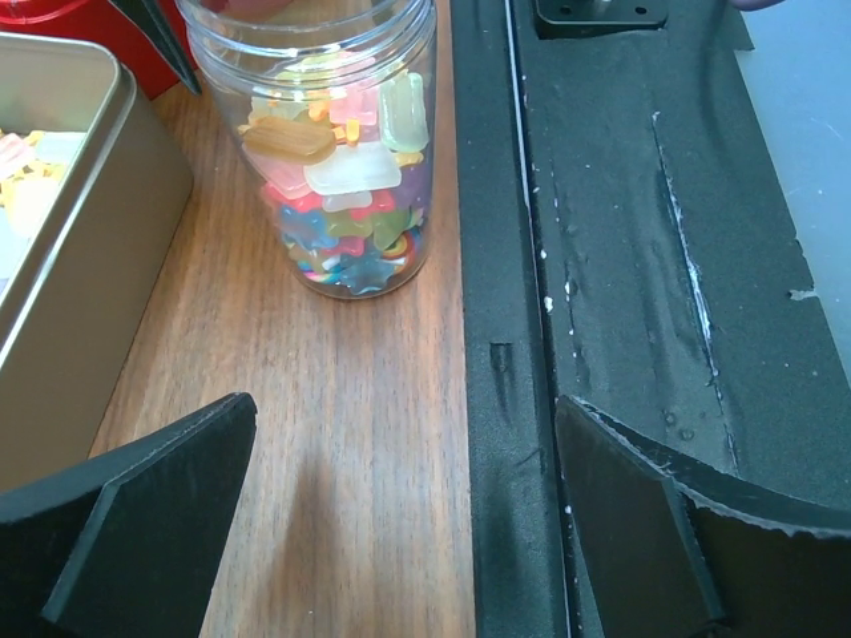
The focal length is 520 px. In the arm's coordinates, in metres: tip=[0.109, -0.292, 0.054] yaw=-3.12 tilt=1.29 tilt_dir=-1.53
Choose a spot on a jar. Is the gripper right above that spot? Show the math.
Jar: at (321, 83)
Going straight down, the gripper lands at: (415, 444)
Gap right in the image ≈ -0.019 m
Gap up in the image ≈ 0.066 m
Image right, in the arm's axes = (cos(yaw), sin(yaw)) = (cos(-3.12), sin(-3.12)) = (-1.000, -0.022)
Image up, in the arm's axes = (-sin(yaw), cos(yaw)) = (0.022, -1.000)
Move = gap right · image right + gap up · image up = -0.019 · (-1.000, -0.022) + 0.066 · (0.022, -1.000) = (0.020, -0.066) m
Goal = tip + move = (0.109, -0.292) + (0.020, -0.066) = (0.129, -0.358) m
Length of the move = √(0.020² + (-0.066)²) = 0.069 m
Lined up (within 0.02 m)? 0.069 ≥ 0.02, so no
